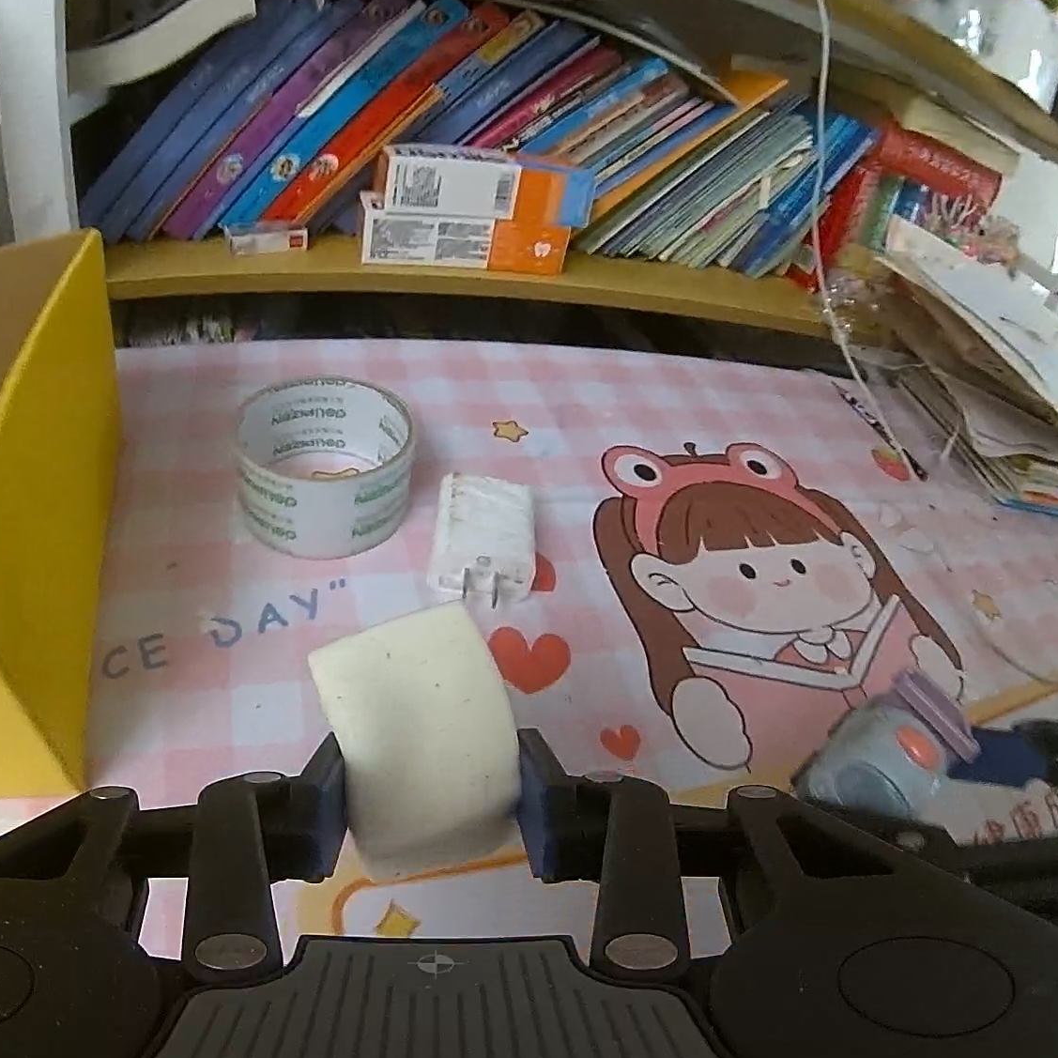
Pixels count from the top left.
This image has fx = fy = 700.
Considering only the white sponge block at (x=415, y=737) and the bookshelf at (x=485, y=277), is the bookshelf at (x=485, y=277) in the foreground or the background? the background
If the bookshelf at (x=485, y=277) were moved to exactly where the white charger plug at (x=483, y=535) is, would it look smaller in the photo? no
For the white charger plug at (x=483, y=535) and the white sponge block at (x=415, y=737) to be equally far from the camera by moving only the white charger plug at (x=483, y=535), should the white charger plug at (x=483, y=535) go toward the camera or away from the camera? toward the camera
